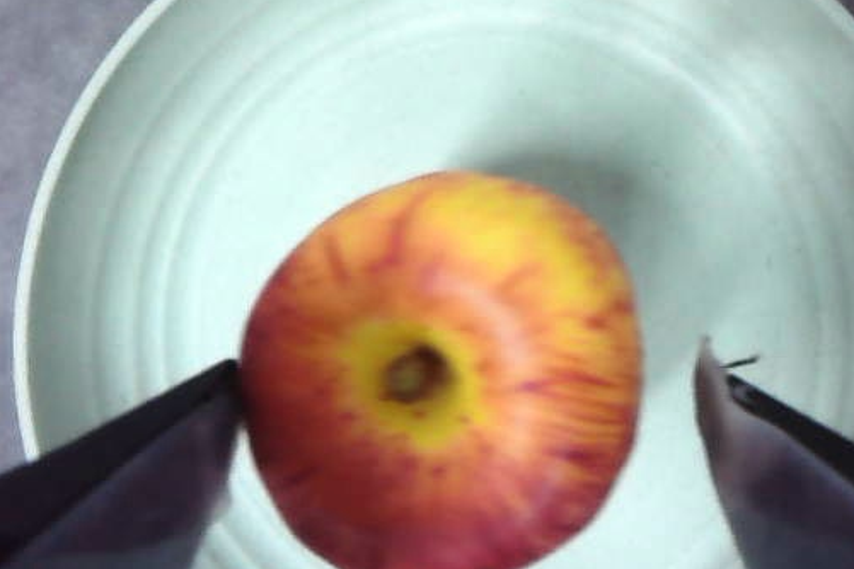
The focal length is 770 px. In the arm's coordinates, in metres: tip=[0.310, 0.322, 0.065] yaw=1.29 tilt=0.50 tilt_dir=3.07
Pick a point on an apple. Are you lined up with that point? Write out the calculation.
Apple: at (444, 346)
Going straight down, the gripper lands at: (473, 380)
Error right in the picture ≈ -0.001 m
Error up in the picture ≈ 0.007 m
Picture right, in the arm's axes = (cos(yaw), sin(yaw)) = (cos(1.29), sin(1.29)) = (0.277, 0.961)
Picture up, in the arm's axes = (-sin(yaw), cos(yaw)) = (-0.961, 0.277)
Move = error right · picture right + error up · picture up = -0.001 · (0.277, 0.961) + 0.007 · (-0.961, 0.277) = (-0.007, 0.001) m
Target = tip + move = (0.310, 0.322) + (-0.007, 0.001) = (0.303, 0.323) m
Length of the move = √((-0.007)² + 0.001²) = 0.007 m
Lined up (within 0.02 m)? 0.007 < 0.02, so yes
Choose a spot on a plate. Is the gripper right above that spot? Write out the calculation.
Plate: at (568, 29)
Going straight down, the gripper lands at: (473, 380)
Error right in the picture ≈ 0.018 m
Error up in the picture ≈ 0.079 m
Picture right, in the arm's axes = (cos(yaw), sin(yaw)) = (cos(1.29), sin(1.29)) = (0.277, 0.961)
Picture up, in the arm's axes = (-sin(yaw), cos(yaw)) = (-0.961, 0.277)
Move = error right · picture right + error up · picture up = 0.018 · (0.277, 0.961) + 0.079 · (-0.961, 0.277) = (-0.071, 0.039) m
Target = tip + move = (0.310, 0.322) + (-0.071, 0.039) = (0.239, 0.361) m
Length of the move = √((-0.071)² + 0.039²) = 0.081 m
Lined up (within 0.02 m)? 0.081 ≥ 0.02, so no
